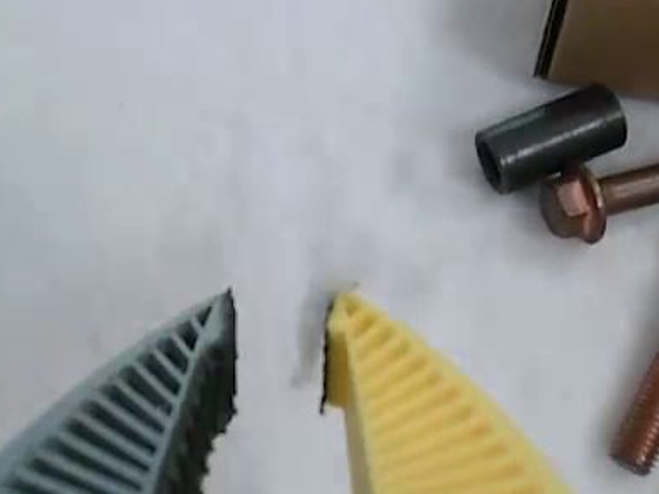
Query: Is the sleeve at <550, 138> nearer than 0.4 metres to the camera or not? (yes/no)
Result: Yes.
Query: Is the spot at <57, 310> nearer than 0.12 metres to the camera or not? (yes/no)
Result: No.
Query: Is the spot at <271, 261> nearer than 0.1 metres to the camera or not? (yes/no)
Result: No.
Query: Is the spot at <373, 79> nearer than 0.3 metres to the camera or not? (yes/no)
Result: Yes.
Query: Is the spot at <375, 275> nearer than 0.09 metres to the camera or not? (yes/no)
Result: No.
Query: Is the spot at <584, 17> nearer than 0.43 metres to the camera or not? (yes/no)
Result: Yes.
